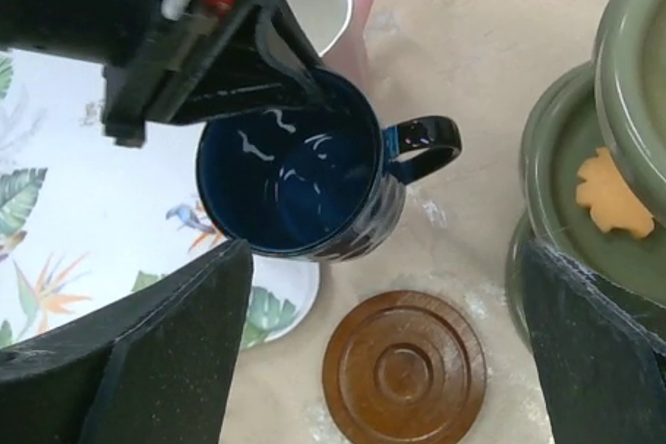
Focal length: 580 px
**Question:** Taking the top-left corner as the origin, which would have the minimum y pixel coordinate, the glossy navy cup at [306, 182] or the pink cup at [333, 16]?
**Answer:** the pink cup

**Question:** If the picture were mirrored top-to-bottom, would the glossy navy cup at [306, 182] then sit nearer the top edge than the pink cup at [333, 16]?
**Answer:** yes

